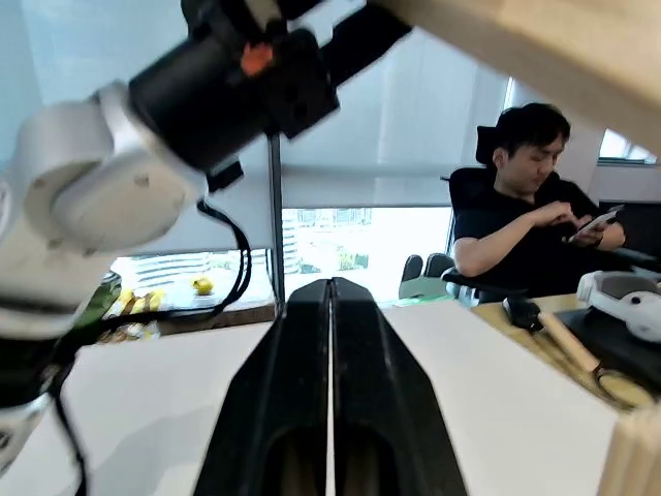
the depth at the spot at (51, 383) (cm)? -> 17.1 cm.
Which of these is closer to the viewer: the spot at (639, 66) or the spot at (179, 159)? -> The spot at (639, 66).
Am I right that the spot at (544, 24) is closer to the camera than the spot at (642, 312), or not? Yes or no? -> Yes.
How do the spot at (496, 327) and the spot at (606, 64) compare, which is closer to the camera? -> The spot at (606, 64).
